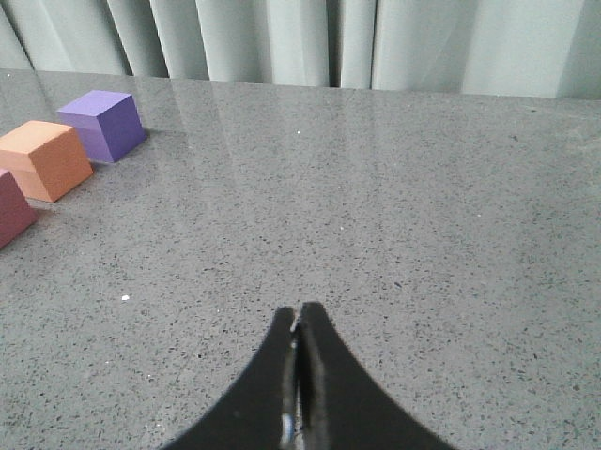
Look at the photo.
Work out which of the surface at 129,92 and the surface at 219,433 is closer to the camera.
Looks like the surface at 219,433.
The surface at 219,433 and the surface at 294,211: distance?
Roughly 37.1 centimeters.
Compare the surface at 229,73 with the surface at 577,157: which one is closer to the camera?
The surface at 577,157, I think.
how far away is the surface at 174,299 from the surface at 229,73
It comes to 45.9 centimeters.
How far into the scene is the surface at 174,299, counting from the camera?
Close to 35.9 centimeters.
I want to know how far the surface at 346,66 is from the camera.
Maybe 63.6 centimeters.
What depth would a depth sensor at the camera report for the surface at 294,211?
43.4 centimeters from the camera.
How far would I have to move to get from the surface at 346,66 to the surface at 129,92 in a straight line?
They're about 32.8 centimeters apart.
